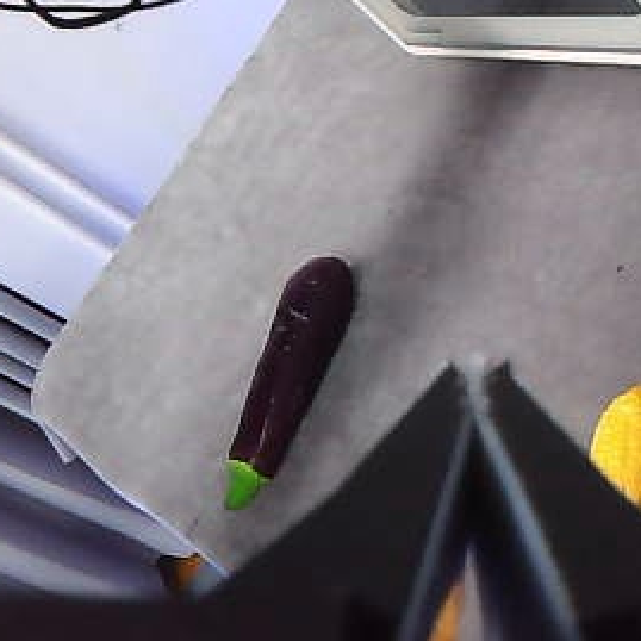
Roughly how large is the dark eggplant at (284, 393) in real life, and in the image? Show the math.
True size ≈ 16.5 cm
Endpoints: (245, 507), (333, 257)
Apparent size = √((333 - 245)² + (507 - 257)²) = 265 px
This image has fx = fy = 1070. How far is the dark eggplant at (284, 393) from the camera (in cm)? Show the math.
Distance = focal length · true size / apparent size = 1070 · 16.5 / 265 = 66.6 cm
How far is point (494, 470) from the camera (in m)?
0.104
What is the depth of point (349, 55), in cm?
91.3
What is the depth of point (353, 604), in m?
0.062
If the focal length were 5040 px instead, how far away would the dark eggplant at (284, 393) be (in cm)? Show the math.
Distance = focal length · true size / apparent size = 5040 · 16.5 / 265 = 313.8 cm
